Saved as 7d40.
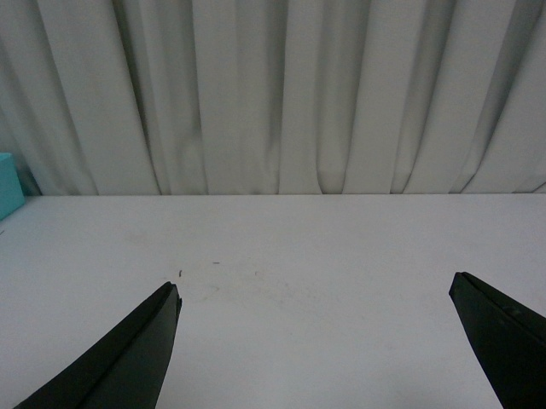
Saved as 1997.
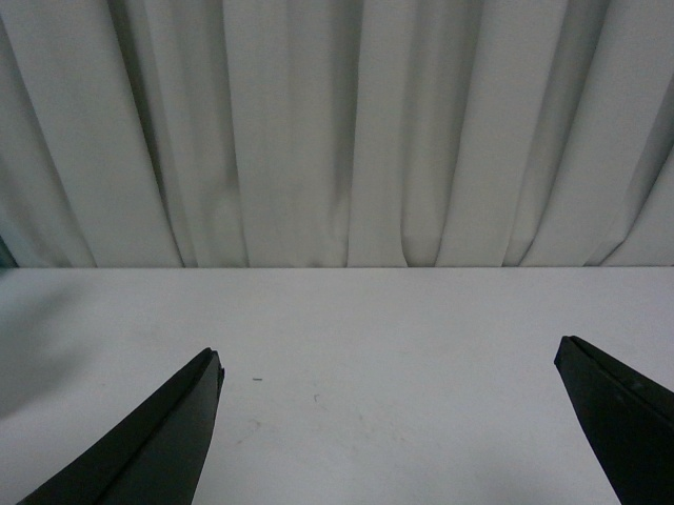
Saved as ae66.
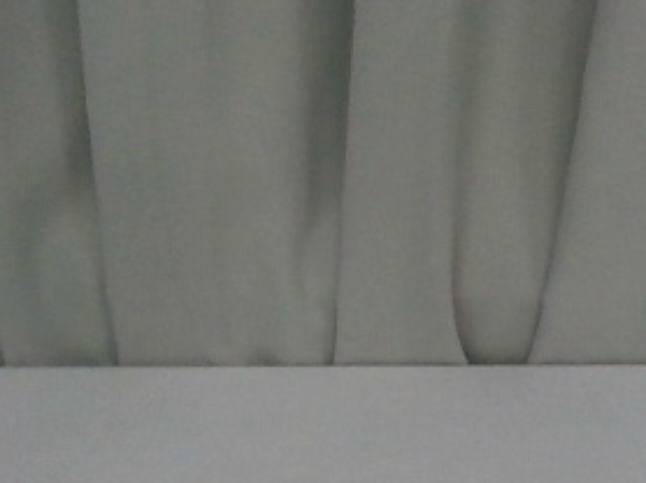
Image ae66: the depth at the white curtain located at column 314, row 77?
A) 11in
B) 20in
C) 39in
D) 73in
B) 20in
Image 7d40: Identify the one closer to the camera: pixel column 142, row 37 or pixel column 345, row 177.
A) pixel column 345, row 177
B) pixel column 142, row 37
B) pixel column 142, row 37
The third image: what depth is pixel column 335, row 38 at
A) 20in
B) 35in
A) 20in
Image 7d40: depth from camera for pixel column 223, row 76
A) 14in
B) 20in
B) 20in
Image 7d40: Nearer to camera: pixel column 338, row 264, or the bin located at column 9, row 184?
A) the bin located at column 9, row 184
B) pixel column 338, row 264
B) pixel column 338, row 264
